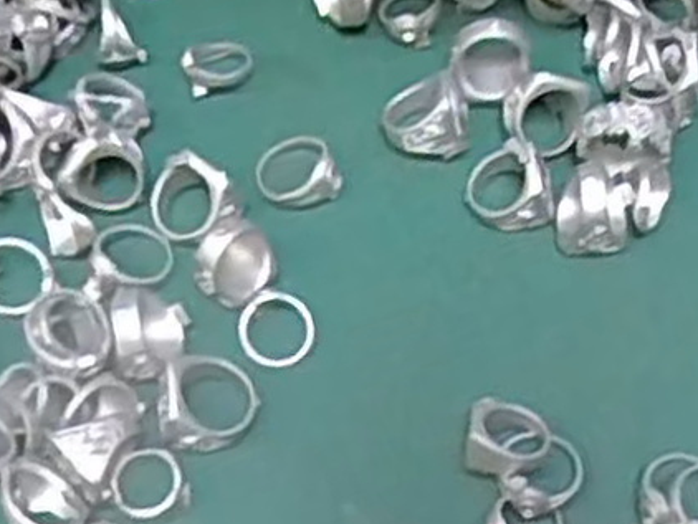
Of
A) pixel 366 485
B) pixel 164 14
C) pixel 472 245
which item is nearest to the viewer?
pixel 366 485

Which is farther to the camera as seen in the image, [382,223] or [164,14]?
[164,14]

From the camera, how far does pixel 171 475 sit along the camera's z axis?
35.1 cm

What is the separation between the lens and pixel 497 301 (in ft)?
1.235

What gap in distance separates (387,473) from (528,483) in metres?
0.041

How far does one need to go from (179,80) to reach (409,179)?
0.083 m

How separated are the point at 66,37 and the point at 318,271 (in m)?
0.117

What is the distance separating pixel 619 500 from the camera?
1.128ft

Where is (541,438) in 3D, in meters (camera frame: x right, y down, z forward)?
(0.055, 0.050, 0.350)

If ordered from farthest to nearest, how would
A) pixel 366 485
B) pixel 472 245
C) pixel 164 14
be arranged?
1. pixel 164 14
2. pixel 472 245
3. pixel 366 485

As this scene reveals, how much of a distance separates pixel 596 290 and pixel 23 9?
19.9cm

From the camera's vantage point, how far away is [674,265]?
0.376 metres

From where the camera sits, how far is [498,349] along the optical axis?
1.204 feet

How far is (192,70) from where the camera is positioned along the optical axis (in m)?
0.411

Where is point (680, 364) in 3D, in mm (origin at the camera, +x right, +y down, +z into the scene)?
(98, 30, 361)

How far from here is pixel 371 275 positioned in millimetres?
383

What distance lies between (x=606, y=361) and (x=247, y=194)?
0.124 metres

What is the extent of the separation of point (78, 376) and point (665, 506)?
16.7cm

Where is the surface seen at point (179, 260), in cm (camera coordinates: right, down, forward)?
(-5.1, 0.0, 38.4)

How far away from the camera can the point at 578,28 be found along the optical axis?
41.8 centimetres

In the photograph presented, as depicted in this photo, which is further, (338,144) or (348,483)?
(338,144)

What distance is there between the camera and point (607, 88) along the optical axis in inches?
16.08

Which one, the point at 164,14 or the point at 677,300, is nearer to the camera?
the point at 677,300
